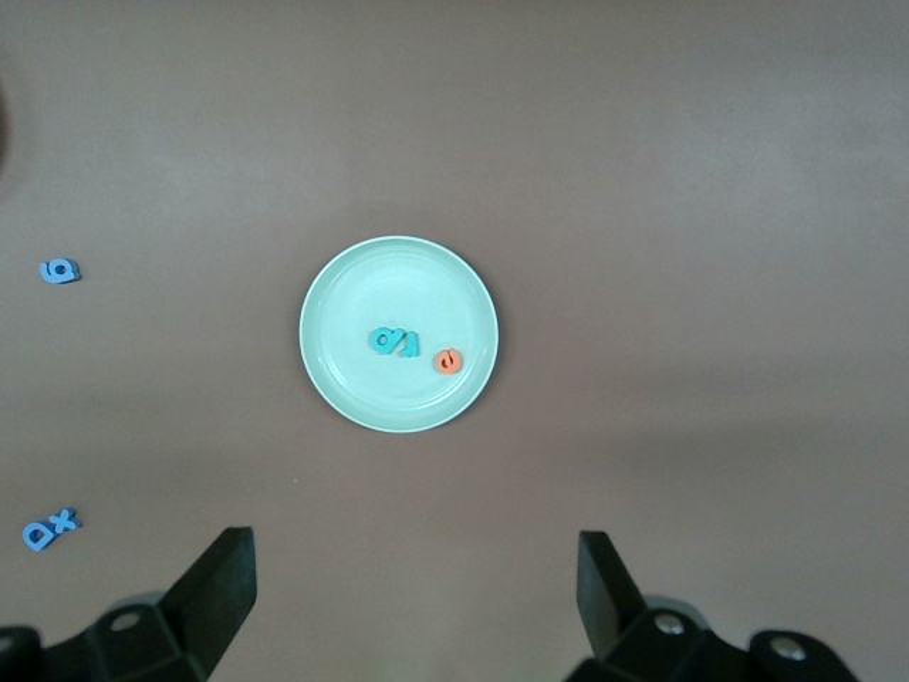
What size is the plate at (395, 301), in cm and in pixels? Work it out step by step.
Real size ~ 19.8 cm
Opposite edges: (300, 334), (497, 334)
Size in the image = 497 - 300 = 197 px
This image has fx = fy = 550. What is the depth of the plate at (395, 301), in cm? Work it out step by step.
Depth = focal length * real size / size in the image = 550 * 19.8 / 197 = 55.3 cm
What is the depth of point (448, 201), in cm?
55.1
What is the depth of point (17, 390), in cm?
58.9
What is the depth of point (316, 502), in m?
0.606
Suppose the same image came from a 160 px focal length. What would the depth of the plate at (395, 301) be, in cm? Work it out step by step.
Depth = focal length * real size / size in the image = 160 * 19.8 / 197 = 16.1 cm
